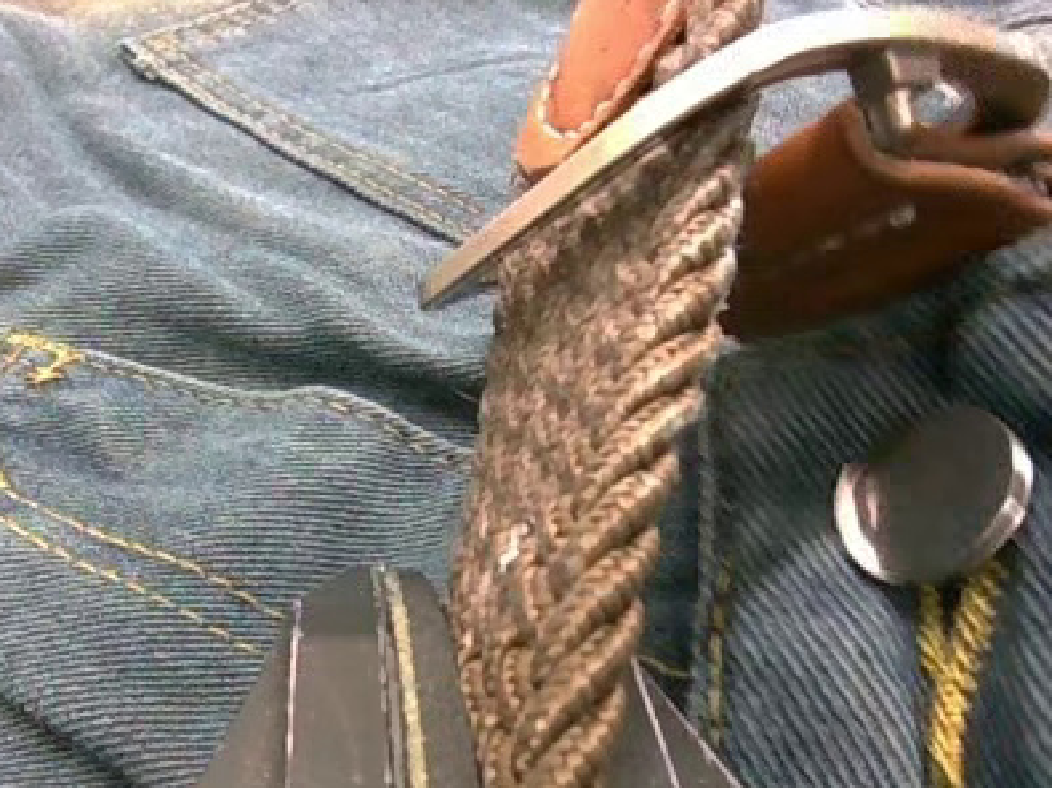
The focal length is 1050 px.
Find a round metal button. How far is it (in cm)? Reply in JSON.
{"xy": [933, 491], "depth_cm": 8.6}
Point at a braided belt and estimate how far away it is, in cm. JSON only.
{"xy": [571, 579], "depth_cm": 6.3}
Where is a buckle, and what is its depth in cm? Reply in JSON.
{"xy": [773, 59], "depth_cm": 6.7}
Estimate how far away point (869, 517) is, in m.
0.090
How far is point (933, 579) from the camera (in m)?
0.085
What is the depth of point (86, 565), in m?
0.131
